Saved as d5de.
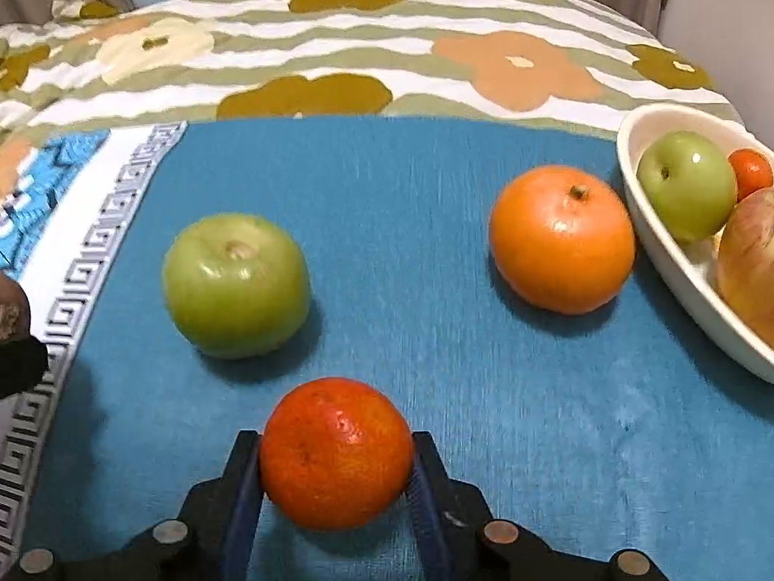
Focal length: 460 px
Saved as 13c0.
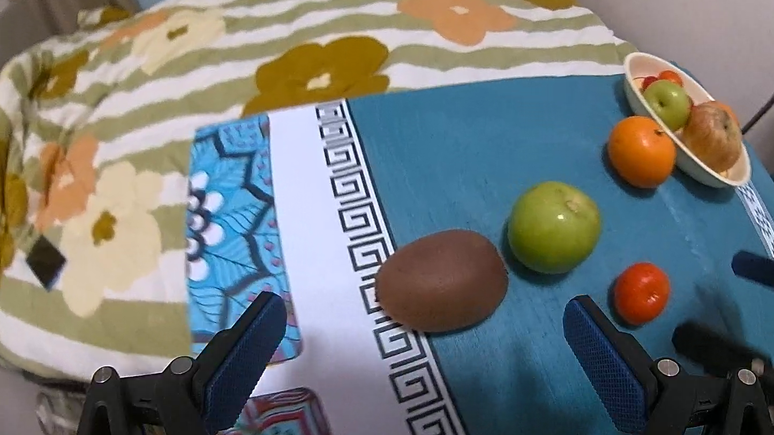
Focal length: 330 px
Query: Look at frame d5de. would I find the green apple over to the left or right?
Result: left
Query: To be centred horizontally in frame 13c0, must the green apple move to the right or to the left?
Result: left
